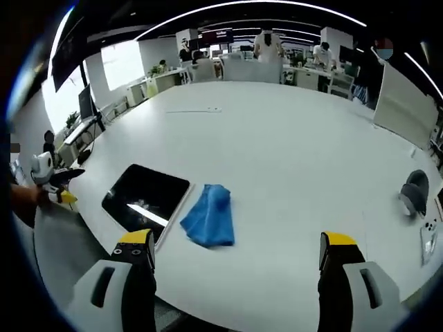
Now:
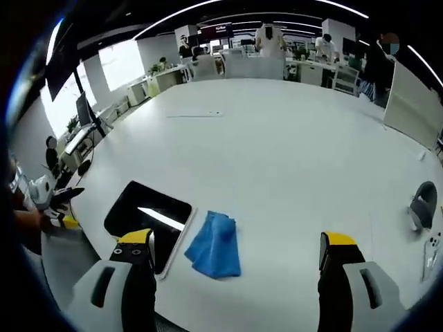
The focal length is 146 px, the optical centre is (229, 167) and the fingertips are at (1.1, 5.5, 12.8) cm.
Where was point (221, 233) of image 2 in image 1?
[217, 201]
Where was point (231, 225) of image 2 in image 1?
[226, 194]
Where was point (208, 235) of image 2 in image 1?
[204, 206]
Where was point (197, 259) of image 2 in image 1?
[192, 228]
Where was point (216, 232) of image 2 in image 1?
[211, 200]
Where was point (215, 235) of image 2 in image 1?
[210, 204]
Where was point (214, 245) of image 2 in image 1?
[209, 214]
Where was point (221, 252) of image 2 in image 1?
[216, 220]
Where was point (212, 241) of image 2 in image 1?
[207, 210]
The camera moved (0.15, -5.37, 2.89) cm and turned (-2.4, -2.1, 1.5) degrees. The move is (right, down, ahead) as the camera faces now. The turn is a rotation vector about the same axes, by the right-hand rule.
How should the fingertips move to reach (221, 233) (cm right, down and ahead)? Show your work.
In image 1: (217, 201)
Lens distortion: too large to triangulate
Depth ≈ 20.9 cm
Right of the camera ≈ -1.1 cm
Down from the camera ≈ 10.1 cm
From the fingertips = (right, down, depth) − fingertips = (-1.1, 10.1, 20.9) − (1.1, 5.5, 12.8) = (-2.2, 4.6, 8.1) cm
Between the fingers? no
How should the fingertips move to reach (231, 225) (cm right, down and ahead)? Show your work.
In image 1: (226, 194)
Lens distortion: too large to triangulate
Depth ≈ 21.8 cm
Right of the camera ≈ 0.4 cm
Down from the camera ≈ 9.1 cm
From the fingertips = (right, down, depth) − fingertips = (0.4, 9.1, 21.8) − (1.1, 5.5, 12.8) = (-0.7, 3.6, 9.0) cm
Between the fingers? no
